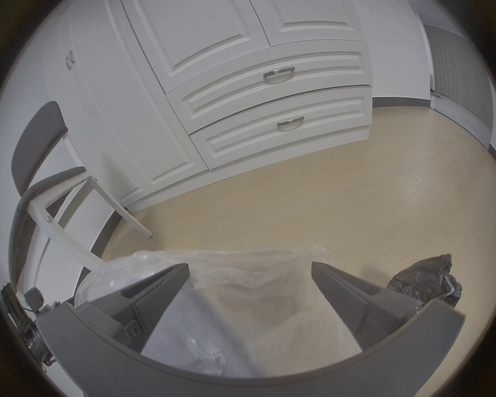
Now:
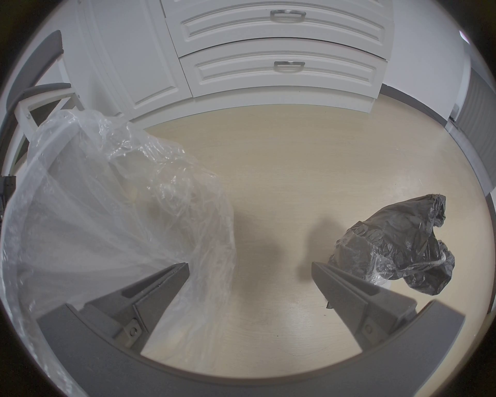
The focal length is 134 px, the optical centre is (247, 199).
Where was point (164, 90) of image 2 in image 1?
[179, 165]
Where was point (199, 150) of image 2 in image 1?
[232, 226]
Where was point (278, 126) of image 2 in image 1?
[297, 186]
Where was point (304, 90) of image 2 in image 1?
[308, 141]
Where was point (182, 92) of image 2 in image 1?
[198, 166]
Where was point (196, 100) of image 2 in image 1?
[212, 171]
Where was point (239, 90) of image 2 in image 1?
[250, 155]
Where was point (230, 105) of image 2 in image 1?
[244, 170]
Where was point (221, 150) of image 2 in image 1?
[254, 224]
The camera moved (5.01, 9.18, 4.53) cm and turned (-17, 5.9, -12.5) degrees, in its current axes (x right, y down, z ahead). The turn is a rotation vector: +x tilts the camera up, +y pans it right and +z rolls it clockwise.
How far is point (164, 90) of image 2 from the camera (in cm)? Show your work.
Match in image 1: (179, 165)
Lens distortion: too large to triangulate
Depth by eye: about 42.4 cm
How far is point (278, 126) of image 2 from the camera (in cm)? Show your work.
Match in image 1: (297, 186)
Lens distortion: too large to triangulate
Depth by eye: about 39.2 cm
